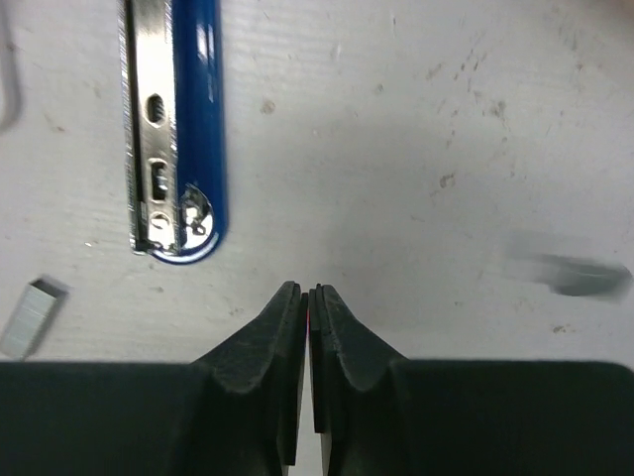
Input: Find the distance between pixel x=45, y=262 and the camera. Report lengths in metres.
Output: 0.179 m
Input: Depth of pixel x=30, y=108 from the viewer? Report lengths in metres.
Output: 0.162 m
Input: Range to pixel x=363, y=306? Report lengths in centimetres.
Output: 19.1 cm
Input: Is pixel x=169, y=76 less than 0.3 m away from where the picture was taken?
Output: yes
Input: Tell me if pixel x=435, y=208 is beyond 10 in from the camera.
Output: no
